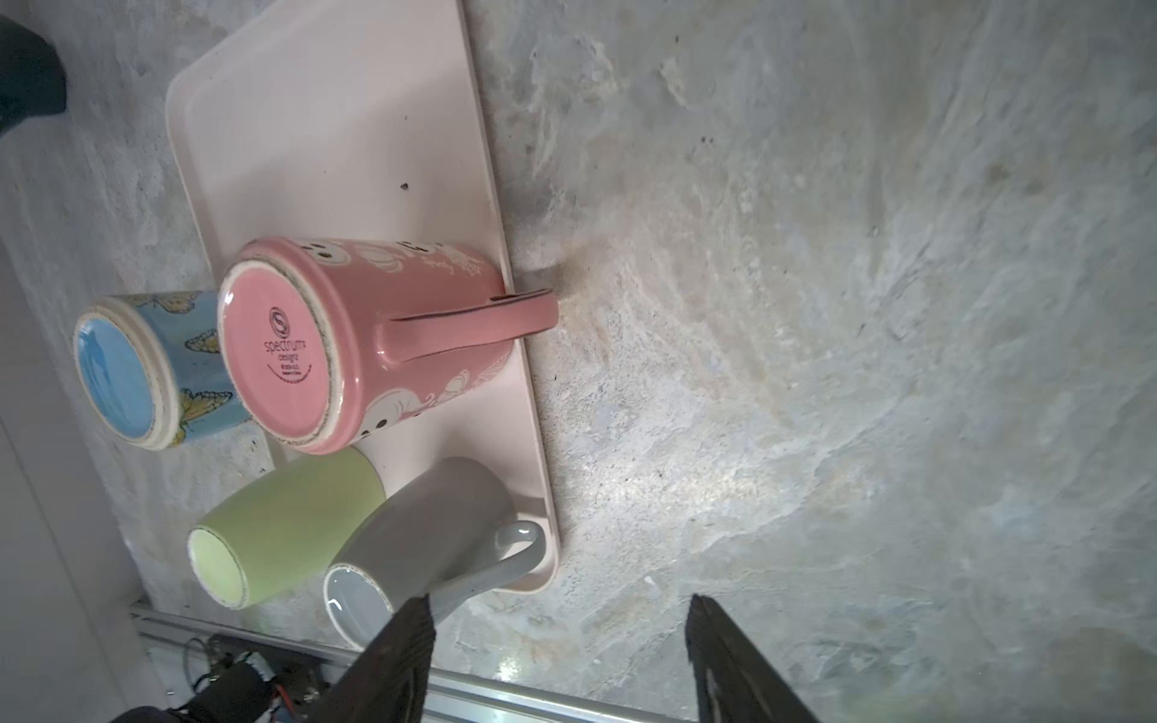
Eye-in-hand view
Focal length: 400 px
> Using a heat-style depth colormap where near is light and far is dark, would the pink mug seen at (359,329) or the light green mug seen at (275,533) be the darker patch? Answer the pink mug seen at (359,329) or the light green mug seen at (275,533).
The light green mug.
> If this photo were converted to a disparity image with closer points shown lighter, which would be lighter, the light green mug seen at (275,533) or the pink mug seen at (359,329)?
The pink mug.
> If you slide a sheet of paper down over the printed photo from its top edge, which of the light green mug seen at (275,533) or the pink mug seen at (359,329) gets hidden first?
The pink mug.
